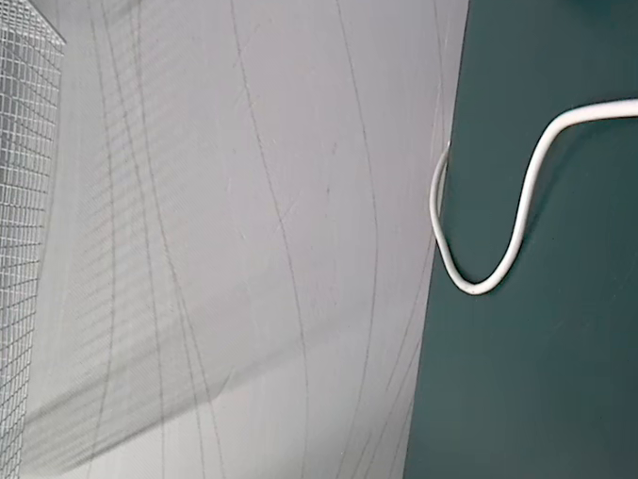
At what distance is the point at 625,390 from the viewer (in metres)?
0.271

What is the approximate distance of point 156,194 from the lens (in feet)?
2.078

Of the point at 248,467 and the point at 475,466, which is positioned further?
the point at 248,467

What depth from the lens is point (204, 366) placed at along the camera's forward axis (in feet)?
2.071

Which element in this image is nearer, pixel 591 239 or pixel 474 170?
pixel 591 239

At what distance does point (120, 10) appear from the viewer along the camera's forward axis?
63.8cm

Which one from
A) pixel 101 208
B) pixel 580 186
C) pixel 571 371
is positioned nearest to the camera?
pixel 571 371

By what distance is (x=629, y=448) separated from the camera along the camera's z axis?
26.0cm

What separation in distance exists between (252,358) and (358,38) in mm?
306

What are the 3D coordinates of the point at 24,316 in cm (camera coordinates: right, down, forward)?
(-23.7, 6.7, 61.1)

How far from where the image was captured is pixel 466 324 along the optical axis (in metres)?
0.485

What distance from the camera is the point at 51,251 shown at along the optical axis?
24.55 inches

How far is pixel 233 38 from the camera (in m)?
0.647

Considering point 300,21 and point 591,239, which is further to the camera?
point 300,21

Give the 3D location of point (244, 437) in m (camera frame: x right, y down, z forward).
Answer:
(-0.067, 0.181, 0.632)

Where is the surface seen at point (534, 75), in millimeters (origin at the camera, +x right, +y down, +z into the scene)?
(153, -106, 439)

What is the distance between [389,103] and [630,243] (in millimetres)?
394

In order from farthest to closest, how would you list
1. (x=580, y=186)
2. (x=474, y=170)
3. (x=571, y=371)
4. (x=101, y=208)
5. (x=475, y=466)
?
(x=101, y=208), (x=474, y=170), (x=475, y=466), (x=580, y=186), (x=571, y=371)

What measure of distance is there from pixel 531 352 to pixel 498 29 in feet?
0.893

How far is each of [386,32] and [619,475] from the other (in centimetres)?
49.6

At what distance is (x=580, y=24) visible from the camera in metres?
0.386

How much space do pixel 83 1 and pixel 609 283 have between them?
511 mm

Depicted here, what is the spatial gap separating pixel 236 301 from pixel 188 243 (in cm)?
6.4
